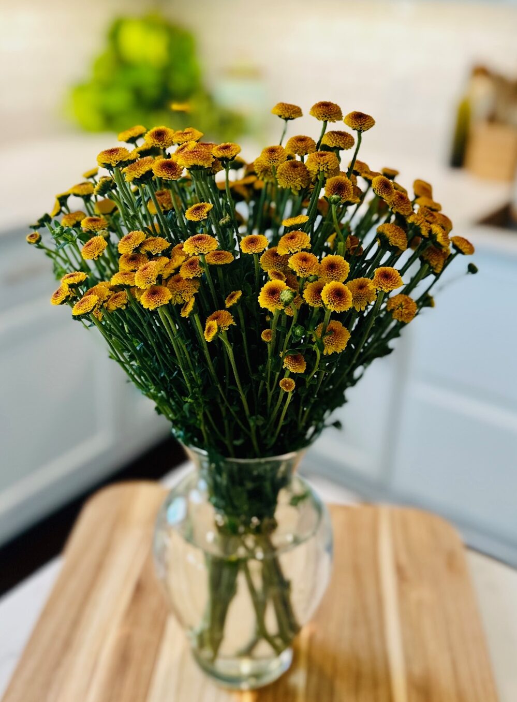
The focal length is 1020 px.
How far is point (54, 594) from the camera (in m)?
1.046
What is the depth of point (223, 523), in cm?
92.5
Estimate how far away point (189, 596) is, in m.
0.942
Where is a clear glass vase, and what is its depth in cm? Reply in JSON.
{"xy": [244, 562], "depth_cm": 91.4}
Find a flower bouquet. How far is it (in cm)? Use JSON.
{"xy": [246, 342], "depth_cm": 80.4}
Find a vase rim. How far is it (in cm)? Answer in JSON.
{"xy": [249, 461], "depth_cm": 86.5}
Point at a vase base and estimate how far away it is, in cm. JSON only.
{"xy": [246, 670], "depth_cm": 96.3}
